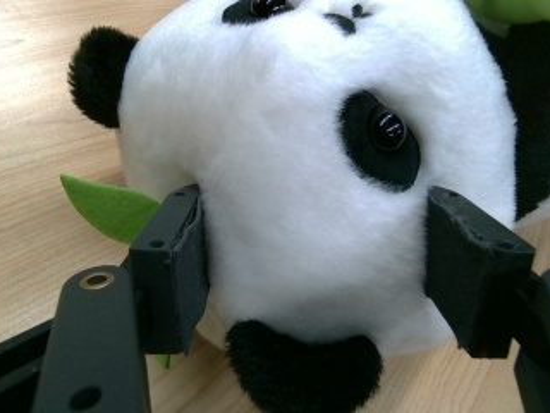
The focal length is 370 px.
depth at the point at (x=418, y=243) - 8.9 centimetres
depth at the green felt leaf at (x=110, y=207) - 11.6 centimetres
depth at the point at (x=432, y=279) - 8.8 centimetres
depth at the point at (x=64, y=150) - 16.2 centimetres
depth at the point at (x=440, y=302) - 8.4 centimetres
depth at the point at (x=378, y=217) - 9.7 centimetres
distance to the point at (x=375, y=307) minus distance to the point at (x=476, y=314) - 3.0 centimetres
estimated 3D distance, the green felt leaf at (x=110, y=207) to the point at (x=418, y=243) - 9.0 centimetres
